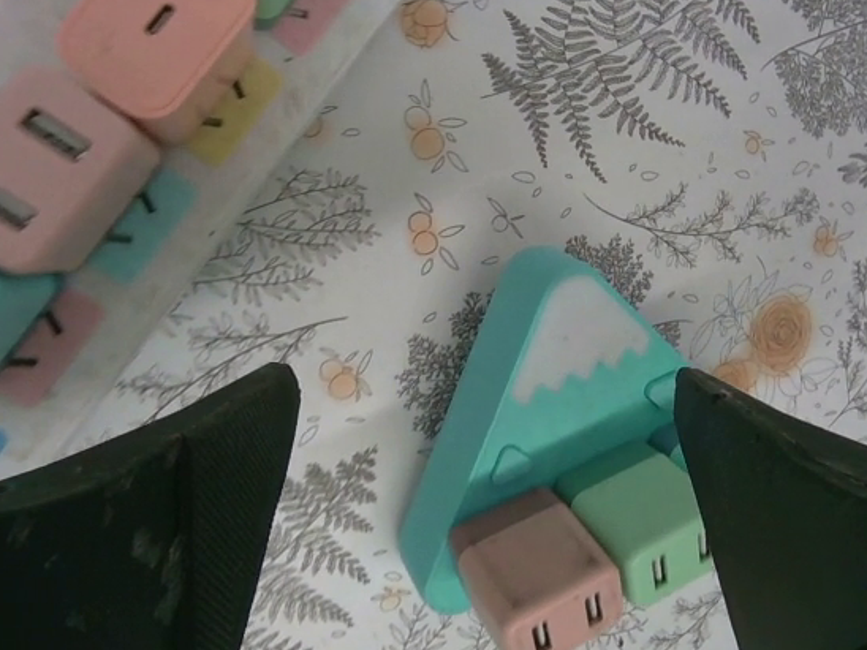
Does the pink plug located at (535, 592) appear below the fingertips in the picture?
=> Yes.
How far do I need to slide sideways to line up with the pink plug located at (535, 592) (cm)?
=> 1.6 centimetres right.
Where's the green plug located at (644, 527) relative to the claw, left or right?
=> Right.
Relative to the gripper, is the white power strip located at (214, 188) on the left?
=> yes
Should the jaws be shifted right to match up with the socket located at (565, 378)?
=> yes
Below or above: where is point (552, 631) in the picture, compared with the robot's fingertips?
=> Point (552, 631) appears below the robot's fingertips in the picture.
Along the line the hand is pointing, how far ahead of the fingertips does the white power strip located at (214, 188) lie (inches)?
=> Looks like 2.3 inches.
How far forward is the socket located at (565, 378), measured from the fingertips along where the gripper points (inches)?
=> 1.4 inches forward.
